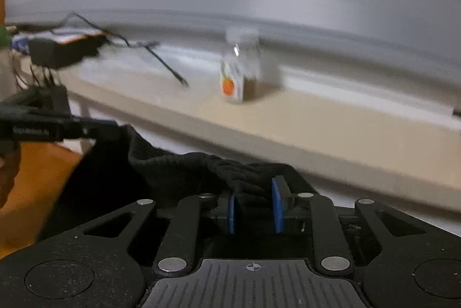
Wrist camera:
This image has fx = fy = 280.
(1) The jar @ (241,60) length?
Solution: Measured end to end, the jar @ (241,60) is approximately 3.6 in.
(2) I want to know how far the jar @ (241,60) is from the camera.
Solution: From the lens, the jar @ (241,60) is about 12.8 in away.
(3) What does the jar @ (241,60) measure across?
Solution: The span of the jar @ (241,60) from edge to edge is 1.9 in.
